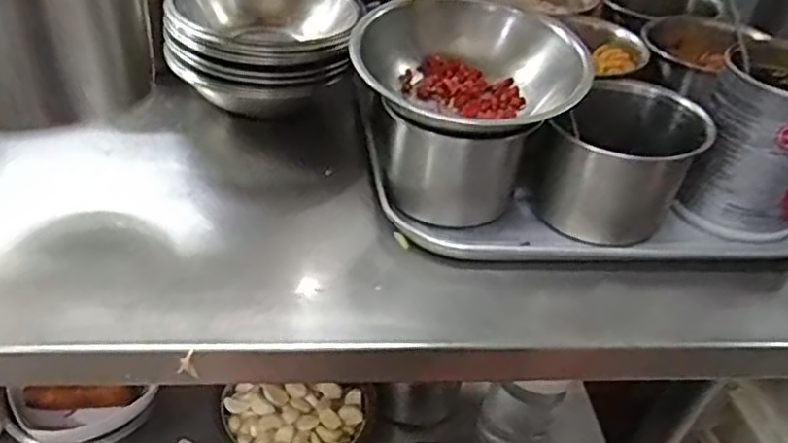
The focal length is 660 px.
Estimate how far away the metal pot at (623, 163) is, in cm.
51.2
